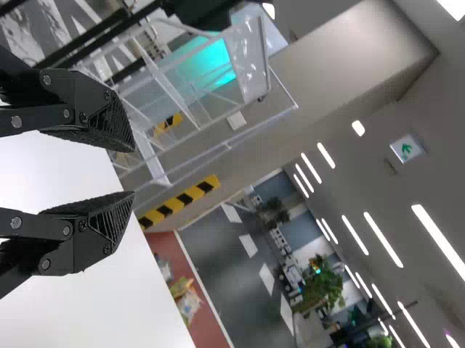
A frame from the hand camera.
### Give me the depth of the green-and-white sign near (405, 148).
287.1 cm

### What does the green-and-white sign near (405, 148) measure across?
25.1 cm

